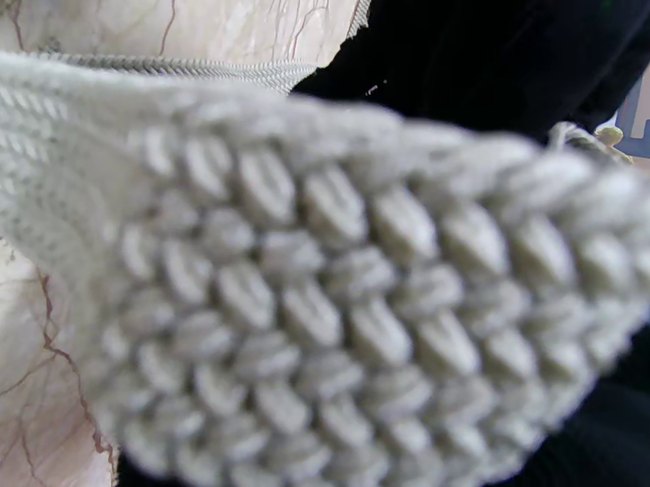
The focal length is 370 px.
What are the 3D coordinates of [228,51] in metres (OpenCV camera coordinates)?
(-0.058, -0.116, 0.225)

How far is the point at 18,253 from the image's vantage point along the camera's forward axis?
14.9 cm

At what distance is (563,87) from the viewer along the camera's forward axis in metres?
0.075

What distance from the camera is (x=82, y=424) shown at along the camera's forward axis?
20.4 centimetres

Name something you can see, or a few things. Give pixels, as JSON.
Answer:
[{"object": "braided strap", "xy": [329, 298]}]

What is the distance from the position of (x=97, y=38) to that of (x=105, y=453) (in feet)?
0.746

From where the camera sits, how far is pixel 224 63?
220mm

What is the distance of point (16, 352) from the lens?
0.160m

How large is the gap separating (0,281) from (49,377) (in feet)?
0.189

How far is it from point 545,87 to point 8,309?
0.652ft

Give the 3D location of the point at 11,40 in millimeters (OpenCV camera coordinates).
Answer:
(-105, -69, 127)

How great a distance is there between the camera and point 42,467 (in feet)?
0.618

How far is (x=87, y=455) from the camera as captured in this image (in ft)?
0.702

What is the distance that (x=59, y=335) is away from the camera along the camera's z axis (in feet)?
0.578
